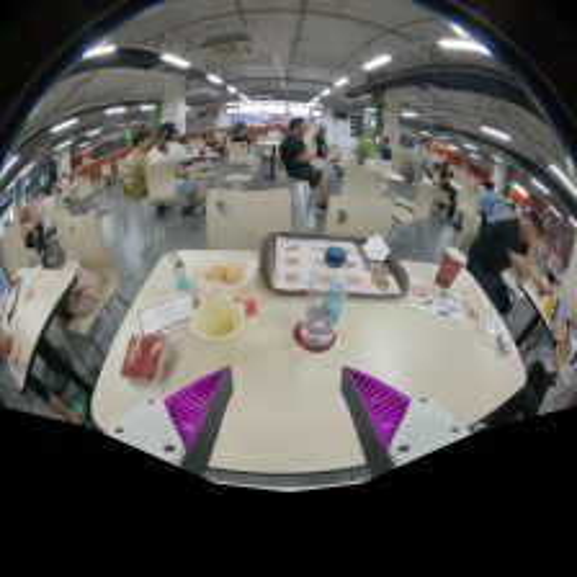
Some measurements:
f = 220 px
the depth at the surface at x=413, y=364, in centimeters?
41.3 cm
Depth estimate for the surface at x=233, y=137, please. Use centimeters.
289.0 cm
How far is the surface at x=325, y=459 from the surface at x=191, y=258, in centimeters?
62.6 cm
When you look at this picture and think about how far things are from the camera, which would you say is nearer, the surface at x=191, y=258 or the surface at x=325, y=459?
the surface at x=325, y=459
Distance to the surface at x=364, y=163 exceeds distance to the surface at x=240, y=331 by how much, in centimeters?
184.0 cm
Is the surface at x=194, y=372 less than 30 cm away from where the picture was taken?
no
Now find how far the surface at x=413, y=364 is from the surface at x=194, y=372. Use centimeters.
44.7 cm
